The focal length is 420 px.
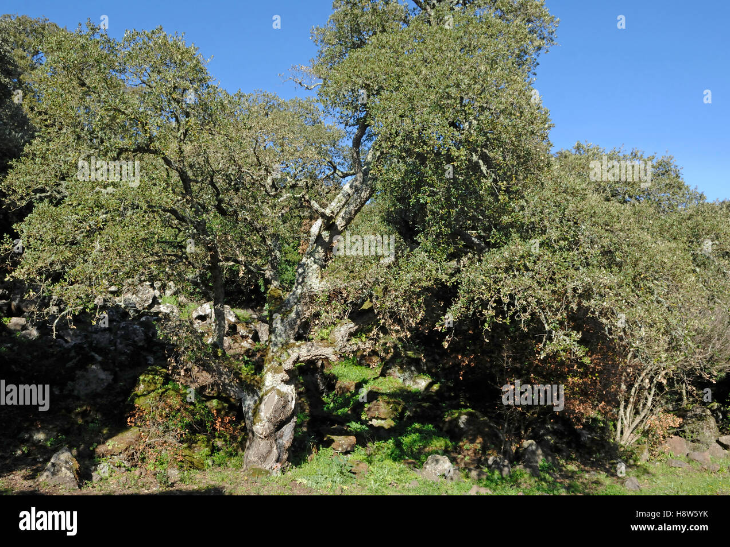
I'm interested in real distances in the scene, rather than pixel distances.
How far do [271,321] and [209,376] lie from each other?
3.92 m

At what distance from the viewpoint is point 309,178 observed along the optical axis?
53.2 ft

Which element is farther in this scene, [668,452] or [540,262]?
[668,452]

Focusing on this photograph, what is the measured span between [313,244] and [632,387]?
661 inches

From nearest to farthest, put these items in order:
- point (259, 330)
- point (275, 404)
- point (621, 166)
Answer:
point (275, 404), point (259, 330), point (621, 166)

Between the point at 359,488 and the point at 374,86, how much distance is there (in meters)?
13.6

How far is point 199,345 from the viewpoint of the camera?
1445 cm

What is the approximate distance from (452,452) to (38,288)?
2117cm

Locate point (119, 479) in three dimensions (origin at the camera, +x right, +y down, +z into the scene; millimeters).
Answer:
(-7624, 6407, 12950)

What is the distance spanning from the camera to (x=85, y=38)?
12119 mm

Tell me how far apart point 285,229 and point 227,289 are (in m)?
15.6

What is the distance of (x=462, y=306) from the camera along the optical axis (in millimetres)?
13136

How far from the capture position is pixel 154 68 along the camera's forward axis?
42.0 ft

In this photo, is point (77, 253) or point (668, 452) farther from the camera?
point (668, 452)

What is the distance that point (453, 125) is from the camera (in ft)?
45.2

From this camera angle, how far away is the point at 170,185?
1367 centimetres

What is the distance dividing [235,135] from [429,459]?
13690 millimetres

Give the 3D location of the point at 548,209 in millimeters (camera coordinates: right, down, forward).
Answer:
(5830, -2024, 13271)

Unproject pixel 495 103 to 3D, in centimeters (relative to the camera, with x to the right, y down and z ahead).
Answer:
(396, -516, 1265)

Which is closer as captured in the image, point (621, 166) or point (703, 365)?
point (703, 365)

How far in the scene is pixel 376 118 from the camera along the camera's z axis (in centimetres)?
1368

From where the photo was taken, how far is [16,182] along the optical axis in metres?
12.8

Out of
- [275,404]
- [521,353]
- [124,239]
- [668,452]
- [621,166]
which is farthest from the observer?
[621,166]
